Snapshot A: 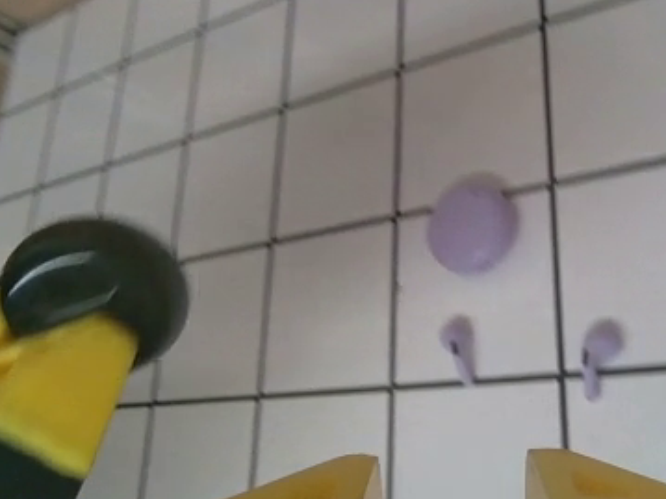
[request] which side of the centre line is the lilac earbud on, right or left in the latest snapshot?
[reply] Right.
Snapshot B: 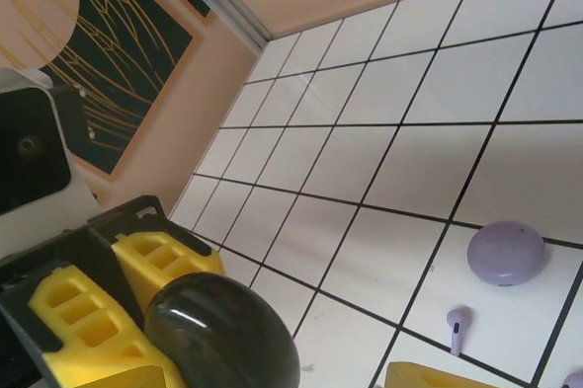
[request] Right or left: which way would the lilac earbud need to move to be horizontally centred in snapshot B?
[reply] Left.
